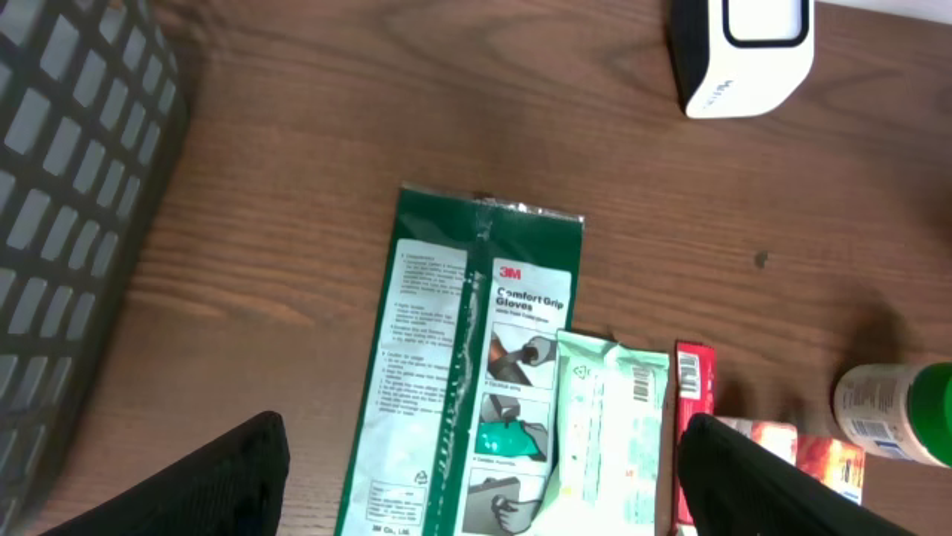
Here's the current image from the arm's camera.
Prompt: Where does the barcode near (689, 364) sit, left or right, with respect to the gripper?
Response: right

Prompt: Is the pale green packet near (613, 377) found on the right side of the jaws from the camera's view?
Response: yep

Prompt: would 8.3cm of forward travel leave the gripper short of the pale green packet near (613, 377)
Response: yep

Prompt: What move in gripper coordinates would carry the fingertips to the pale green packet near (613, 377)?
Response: 9.1cm right / 13.9cm down / 19.2cm forward

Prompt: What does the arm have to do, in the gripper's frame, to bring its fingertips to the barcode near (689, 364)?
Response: 15.4cm right / 14.6cm down / 21.6cm forward

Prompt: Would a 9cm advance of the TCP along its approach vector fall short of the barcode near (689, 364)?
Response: yep

